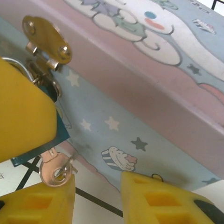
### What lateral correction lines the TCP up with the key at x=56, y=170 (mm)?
From here, 17 mm to the left.

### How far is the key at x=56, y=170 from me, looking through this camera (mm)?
It's 76 mm away.

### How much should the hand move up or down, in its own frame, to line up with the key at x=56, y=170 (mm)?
Roughly 17 mm up.

